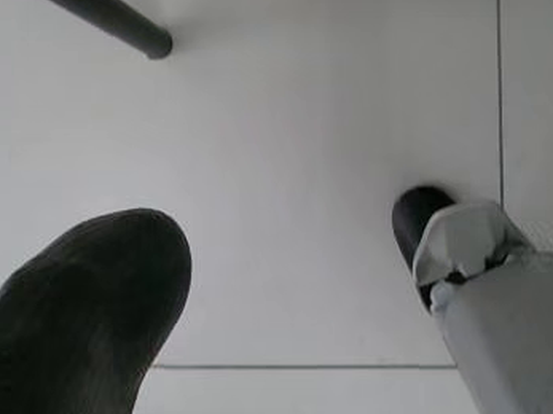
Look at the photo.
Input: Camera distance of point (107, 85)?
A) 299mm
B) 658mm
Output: B
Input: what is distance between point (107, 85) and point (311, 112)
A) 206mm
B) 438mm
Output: A
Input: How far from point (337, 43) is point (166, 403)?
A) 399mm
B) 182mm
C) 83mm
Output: A
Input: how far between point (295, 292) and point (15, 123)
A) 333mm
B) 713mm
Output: A
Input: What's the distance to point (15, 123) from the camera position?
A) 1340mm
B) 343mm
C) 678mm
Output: C
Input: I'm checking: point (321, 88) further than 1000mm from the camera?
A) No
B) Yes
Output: A
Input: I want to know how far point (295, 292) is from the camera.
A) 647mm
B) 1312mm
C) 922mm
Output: A
